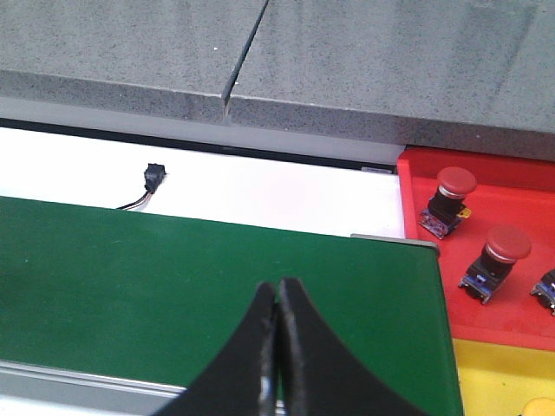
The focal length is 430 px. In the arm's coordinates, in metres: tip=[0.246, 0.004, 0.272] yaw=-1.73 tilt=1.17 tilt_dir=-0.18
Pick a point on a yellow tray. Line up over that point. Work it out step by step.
Yellow tray: pixel (495, 377)
Spot straight below the gripper: below the image
Error right in the image ≈ 0.192 m
Error up in the image ≈ 0.097 m
Image right, in the arm's axes = (cos(yaw), sin(yaw)) = (cos(-1.73), sin(-1.73)) = (-0.159, -0.987)
Image up, in the arm's axes = (-sin(yaw), cos(yaw)) = (0.987, -0.159)
Move = error right * image right + error up * image up = 0.192 * (-0.159, -0.987) + 0.097 * (0.987, -0.159) = (0.065, -0.205) m
Goal = tip + move = (0.246, 0.004) + (0.065, -0.205) = (0.311, -0.201) m
Length of the move = sqrt(0.065^2 + (-0.205)^2) = 0.215 m
Lined up already (within 0.02 m)? 0.215 >= 0.02, so no
